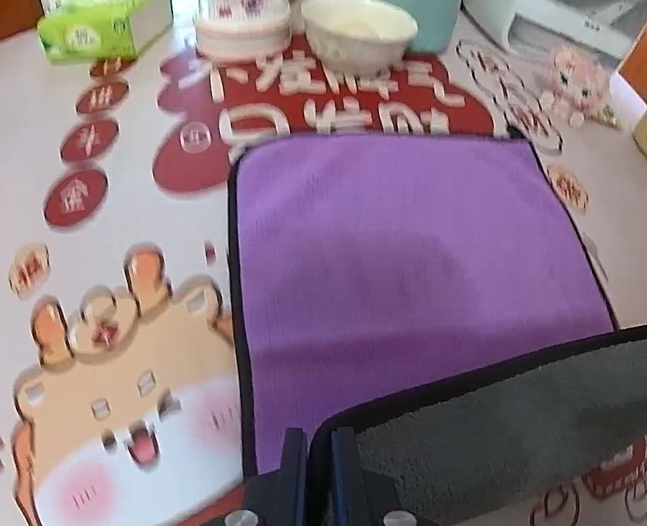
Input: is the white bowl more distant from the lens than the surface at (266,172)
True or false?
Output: true
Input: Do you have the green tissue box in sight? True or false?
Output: true
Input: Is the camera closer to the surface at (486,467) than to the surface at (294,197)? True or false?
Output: true
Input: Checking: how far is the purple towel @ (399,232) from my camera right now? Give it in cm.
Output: 28.5
